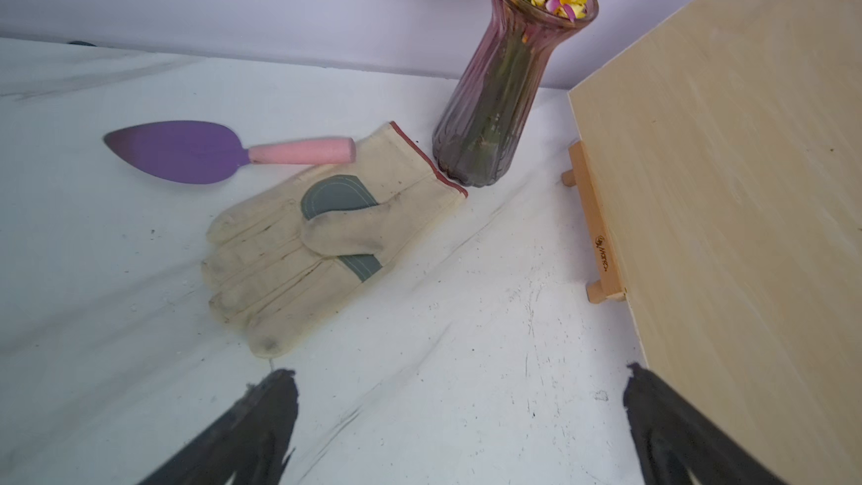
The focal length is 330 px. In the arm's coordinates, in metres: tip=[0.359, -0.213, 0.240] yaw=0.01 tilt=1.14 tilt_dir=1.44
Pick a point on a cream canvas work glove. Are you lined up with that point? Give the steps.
Cream canvas work glove: pixel (318, 236)
Spot straight below the gripper: (388, 440)
Error right in the picture: about -0.087 m
Error up in the picture: about 0.145 m
Picture right, in the arm's axes = (cos(yaw), sin(yaw)) = (cos(0.01), sin(0.01)) = (1.000, 0.010)
Picture up, in the arm's axes = (-sin(yaw), cos(yaw)) = (-0.010, 1.000)
Move = error right * picture right + error up * picture up = -0.087 * (1.000, 0.010) + 0.145 * (-0.010, 1.000) = (-0.088, 0.144) m
Goal = tip + move = (0.359, -0.213) + (-0.088, 0.144) = (0.271, -0.069) m
Distance to move = sqrt((-0.088)^2 + 0.144^2) = 0.169 m
Lined up (within 0.02 m)? 0.169 >= 0.02, so no
